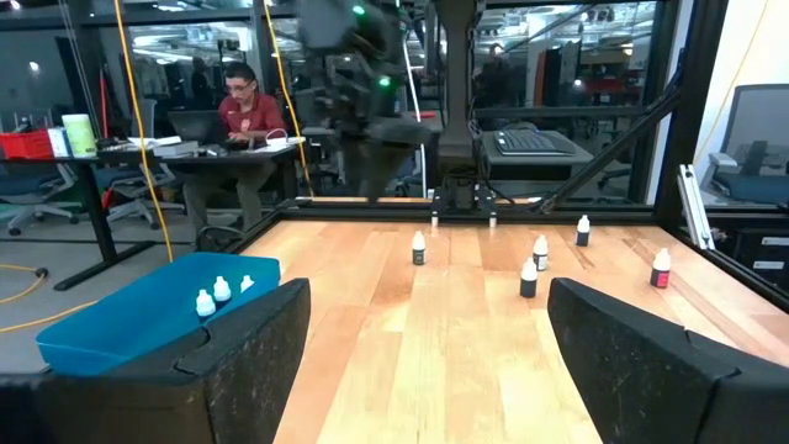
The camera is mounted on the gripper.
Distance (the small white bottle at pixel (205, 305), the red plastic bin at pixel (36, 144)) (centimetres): 220.5
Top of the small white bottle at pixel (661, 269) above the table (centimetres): 3.6
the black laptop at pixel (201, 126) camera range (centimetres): 213.4
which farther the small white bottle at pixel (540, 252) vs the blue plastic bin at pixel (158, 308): small white bottle
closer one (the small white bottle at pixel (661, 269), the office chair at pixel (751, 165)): small white bottle
